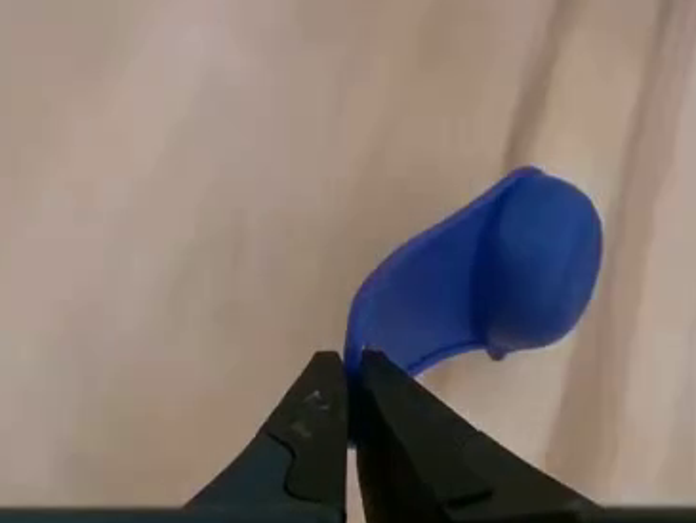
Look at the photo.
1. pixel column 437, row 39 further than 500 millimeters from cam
No.
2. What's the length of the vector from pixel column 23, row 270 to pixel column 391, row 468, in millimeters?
132 millimeters.
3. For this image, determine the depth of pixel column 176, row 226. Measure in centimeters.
18.3 centimeters.
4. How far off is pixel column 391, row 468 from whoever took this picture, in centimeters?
7.5 centimeters.
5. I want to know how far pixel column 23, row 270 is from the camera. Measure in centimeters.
16.4 centimeters.
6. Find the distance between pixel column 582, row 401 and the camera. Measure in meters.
0.221 meters.
